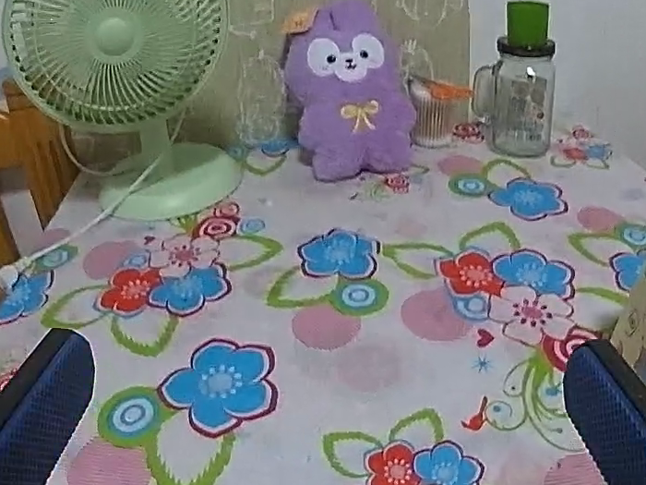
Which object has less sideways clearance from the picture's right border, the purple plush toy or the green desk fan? The purple plush toy.
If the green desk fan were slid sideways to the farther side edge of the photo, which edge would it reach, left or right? Right.
